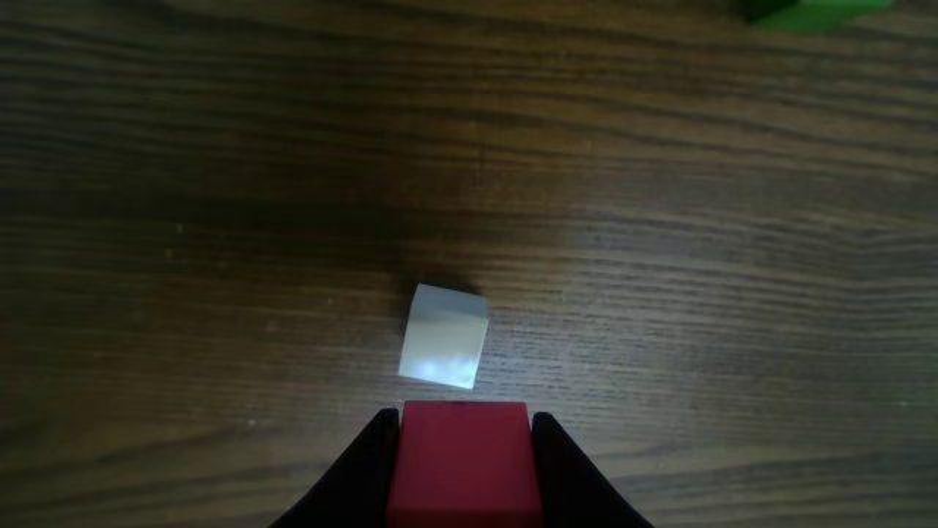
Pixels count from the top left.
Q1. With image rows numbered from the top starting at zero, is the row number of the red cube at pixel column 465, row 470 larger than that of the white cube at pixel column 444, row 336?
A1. Yes

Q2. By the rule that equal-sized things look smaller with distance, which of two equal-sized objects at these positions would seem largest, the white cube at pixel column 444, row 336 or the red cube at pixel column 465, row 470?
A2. The red cube

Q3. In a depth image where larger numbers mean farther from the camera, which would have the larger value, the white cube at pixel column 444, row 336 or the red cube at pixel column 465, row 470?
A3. The white cube

